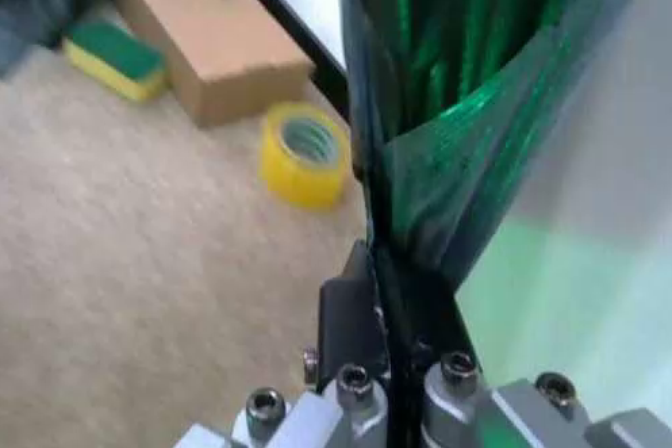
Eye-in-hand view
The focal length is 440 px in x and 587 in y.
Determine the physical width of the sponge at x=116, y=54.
about 7.1cm
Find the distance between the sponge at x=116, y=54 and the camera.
about 56.6cm
